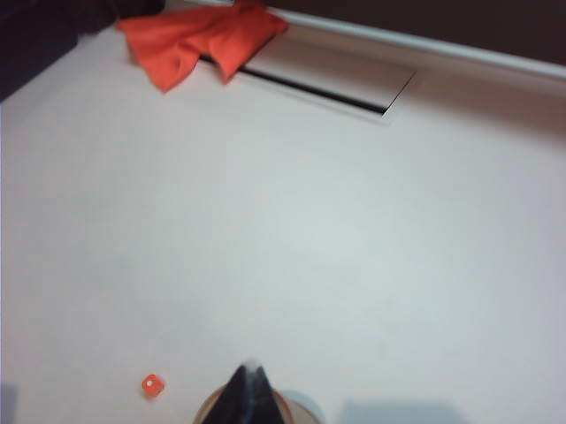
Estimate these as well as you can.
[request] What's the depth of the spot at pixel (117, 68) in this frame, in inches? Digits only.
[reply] 23.6
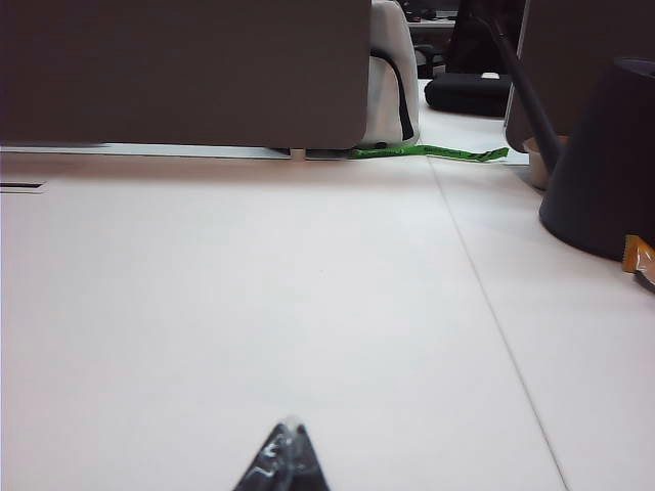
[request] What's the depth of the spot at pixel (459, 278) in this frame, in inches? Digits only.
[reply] 16.7
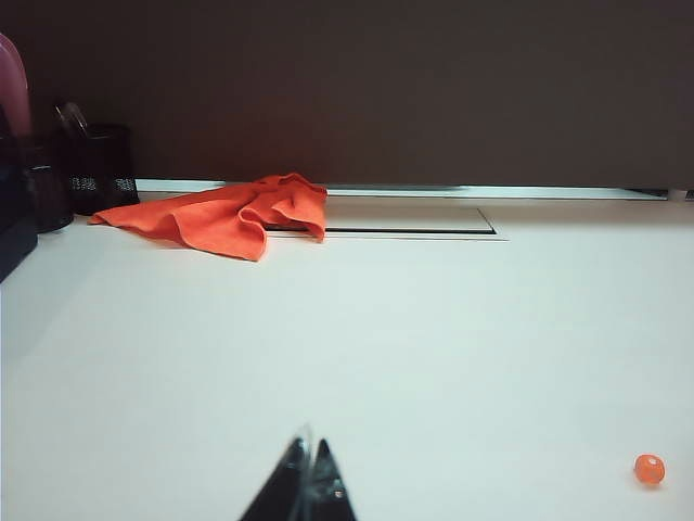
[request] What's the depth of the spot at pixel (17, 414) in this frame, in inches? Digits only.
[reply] 12.6
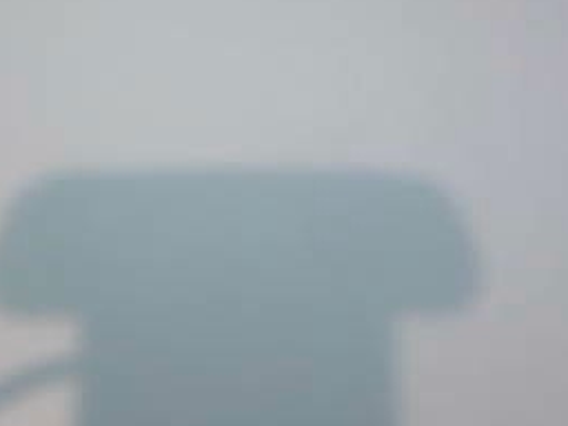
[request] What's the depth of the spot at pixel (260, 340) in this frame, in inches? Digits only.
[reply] 7.1
